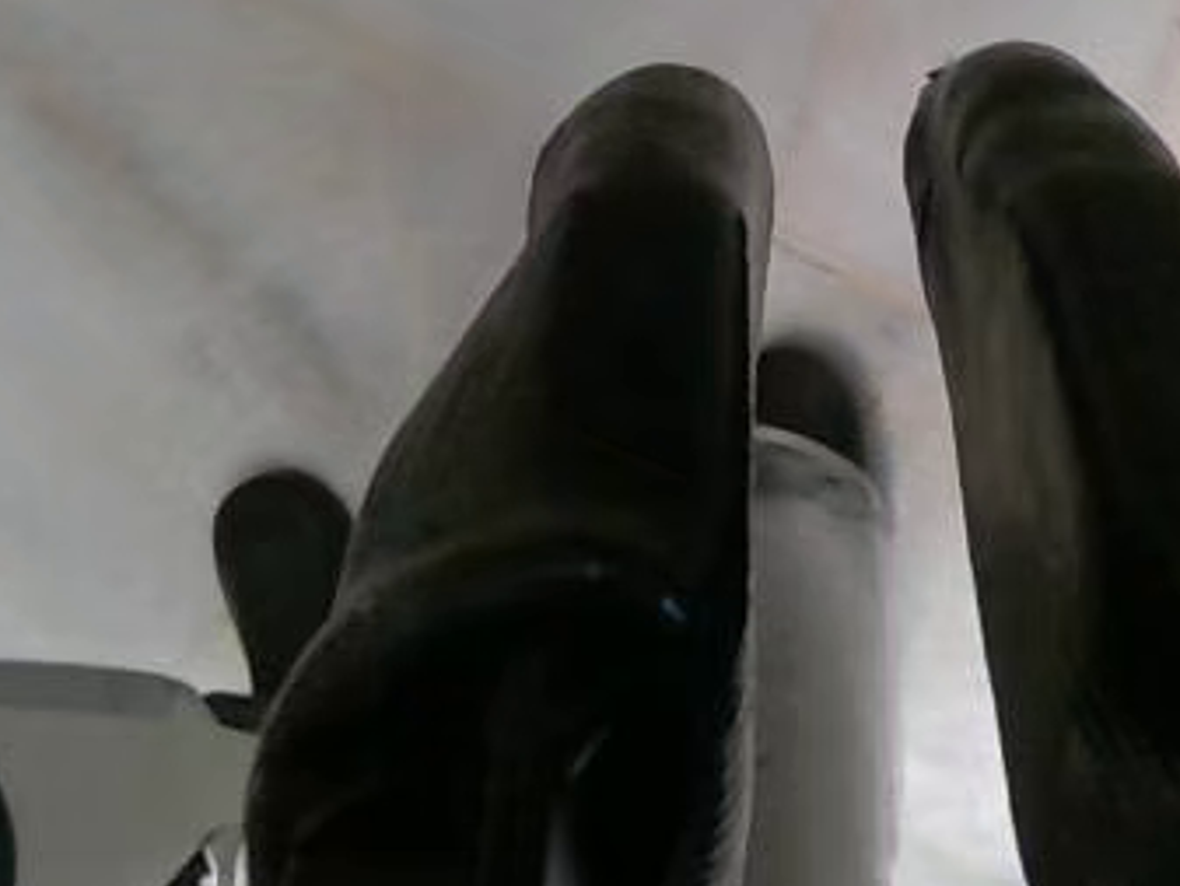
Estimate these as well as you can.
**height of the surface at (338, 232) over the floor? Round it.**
Approx. 0 centimeters.

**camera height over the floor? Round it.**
Approx. 65 centimeters.

